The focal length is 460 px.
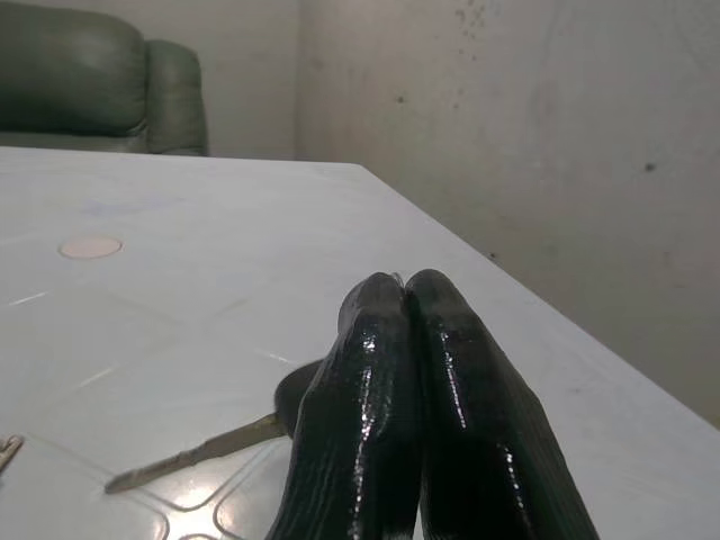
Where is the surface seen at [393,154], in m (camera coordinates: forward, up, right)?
(0.963, 0.231, 0.076)

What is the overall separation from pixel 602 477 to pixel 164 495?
0.209 meters

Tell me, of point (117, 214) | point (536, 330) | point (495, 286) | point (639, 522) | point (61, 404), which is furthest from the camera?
point (117, 214)

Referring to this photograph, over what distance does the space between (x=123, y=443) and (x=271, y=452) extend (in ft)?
0.234

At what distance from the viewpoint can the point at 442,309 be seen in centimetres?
7.7

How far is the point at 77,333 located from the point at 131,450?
0.120 metres

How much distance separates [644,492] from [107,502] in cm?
24.7

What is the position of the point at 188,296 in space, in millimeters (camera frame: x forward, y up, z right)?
(355, -24, -130)

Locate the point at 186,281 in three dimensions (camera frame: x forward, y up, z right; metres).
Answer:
(0.377, -0.014, -0.140)

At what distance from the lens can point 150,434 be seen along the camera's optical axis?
0.227 meters

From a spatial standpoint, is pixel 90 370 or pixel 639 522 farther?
pixel 90 370

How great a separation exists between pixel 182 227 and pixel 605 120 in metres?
0.457

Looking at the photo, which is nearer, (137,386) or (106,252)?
(137,386)

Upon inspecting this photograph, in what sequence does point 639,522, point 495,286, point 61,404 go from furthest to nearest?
point 495,286 > point 61,404 > point 639,522

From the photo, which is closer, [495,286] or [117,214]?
[495,286]

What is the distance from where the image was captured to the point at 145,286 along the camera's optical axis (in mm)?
363

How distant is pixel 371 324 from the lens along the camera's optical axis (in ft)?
0.234

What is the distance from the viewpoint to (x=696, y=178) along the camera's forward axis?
1.269 feet

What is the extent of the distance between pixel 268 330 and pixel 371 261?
15.7 cm

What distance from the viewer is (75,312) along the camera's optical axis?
32.1 centimetres

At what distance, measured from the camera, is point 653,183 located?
0.426 metres

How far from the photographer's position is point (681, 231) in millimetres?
401

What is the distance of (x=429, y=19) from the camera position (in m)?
0.833
